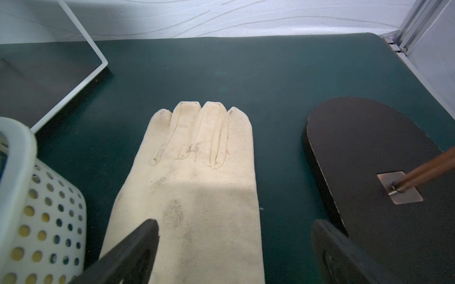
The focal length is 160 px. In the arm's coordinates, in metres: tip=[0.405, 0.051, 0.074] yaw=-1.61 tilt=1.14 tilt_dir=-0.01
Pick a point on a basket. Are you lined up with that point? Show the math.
Basket: at (43, 217)
Where the gripper would land if lowered straight down: (235, 245)
Gap right in the picture ≈ -0.139 m
Gap up in the picture ≈ 0.010 m
Picture right, in the arm's axes = (cos(yaw), sin(yaw)) = (cos(-1.61), sin(-1.61)) = (-0.039, -0.999)
Picture up, in the arm's axes = (-sin(yaw), cos(yaw)) = (0.999, -0.039)
Move = gap right × picture right + gap up × picture up = -0.139 × (-0.039, -0.999) + 0.010 × (0.999, -0.039) = (0.015, 0.138) m
Target = tip + move = (0.405, 0.051) + (0.015, 0.138) = (0.420, 0.189) m
Length of the move = √(0.015² + 0.138²) = 0.139 m
Lined up (within 0.02 m)? 0.139 ≥ 0.02, so no
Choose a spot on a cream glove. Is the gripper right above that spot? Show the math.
Cream glove: at (190, 184)
Where the gripper would land if lowered straight down: (235, 245)
Gap right in the picture ≈ -0.046 m
Gap up in the picture ≈ 0.049 m
Picture right, in the arm's axes = (cos(yaw), sin(yaw)) = (cos(-1.61), sin(-1.61)) = (-0.039, -0.999)
Picture up, in the arm's axes = (-sin(yaw), cos(yaw)) = (0.999, -0.039)
Move = gap right × picture right + gap up × picture up = -0.046 × (-0.039, -0.999) + 0.049 × (0.999, -0.039) = (0.051, 0.044) m
Target = tip + move = (0.405, 0.051) + (0.051, 0.044) = (0.456, 0.095) m
Length of the move = √(0.051² + 0.044²) = 0.067 m
Lined up (within 0.02 m)? 0.067 ≥ 0.02, so no
